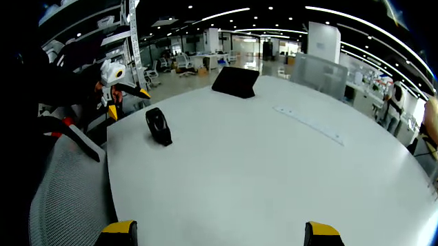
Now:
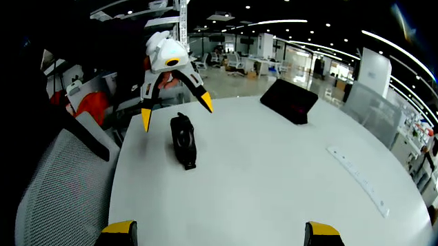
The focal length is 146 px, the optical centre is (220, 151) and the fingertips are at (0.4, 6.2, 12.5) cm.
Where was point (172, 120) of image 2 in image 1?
[146, 112]
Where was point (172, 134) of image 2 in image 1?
[148, 123]
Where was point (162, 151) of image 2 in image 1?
[143, 141]
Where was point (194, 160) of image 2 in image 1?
[170, 138]
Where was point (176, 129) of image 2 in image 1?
[152, 117]
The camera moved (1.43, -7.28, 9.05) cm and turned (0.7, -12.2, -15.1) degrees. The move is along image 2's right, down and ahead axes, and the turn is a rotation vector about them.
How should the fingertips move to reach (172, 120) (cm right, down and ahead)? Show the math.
Match in image 1: (146, 112)
Lens distortion: too large to triangulate
Depth by eye ≈ 31.8 cm
Right of the camera ≈ -11.2 cm
Down from the camera ≈ -7.1 cm
From the fingertips = (right, down, depth) - fingertips = (-11.2, -7.1, 31.8) - (0.4, 6.2, 12.5) = (-11.6, -13.3, 19.3) cm
If I closed now, would that point be between the fingertips? no
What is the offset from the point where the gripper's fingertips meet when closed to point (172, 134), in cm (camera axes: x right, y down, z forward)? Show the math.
Match in image 1: (148, 123)
Lens distortion: too large to triangulate
Depth by eye ≈ 31.2 cm
Right of the camera ≈ -10.7 cm
Down from the camera ≈ -3.8 cm
From the fingertips = (right, down, depth) - fingertips = (-10.7, -3.8, 31.2) - (0.4, 6.2, 12.5) = (-11.1, -10.0, 18.7) cm
If I closed now, would that point be between the fingertips? no
